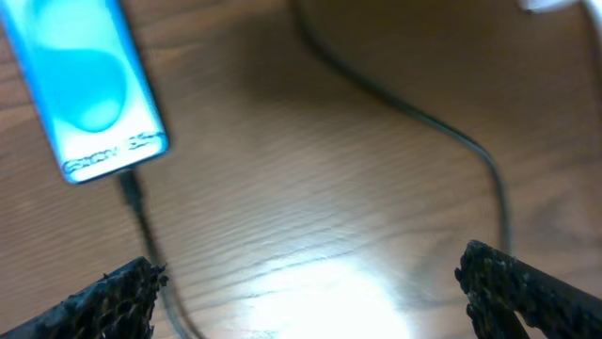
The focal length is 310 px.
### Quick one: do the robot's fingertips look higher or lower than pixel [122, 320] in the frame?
higher

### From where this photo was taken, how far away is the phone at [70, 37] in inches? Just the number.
7.7

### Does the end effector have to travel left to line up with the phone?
yes

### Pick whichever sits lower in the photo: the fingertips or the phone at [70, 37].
the fingertips

